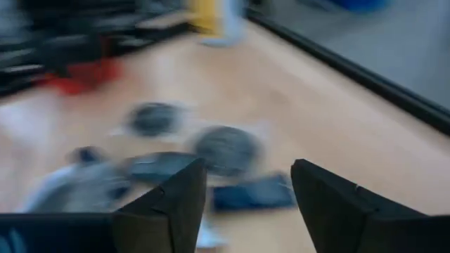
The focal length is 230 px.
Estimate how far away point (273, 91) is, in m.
0.407
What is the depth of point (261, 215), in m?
0.253
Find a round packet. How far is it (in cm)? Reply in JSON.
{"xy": [225, 149], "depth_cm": 30.3}
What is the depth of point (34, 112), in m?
0.484
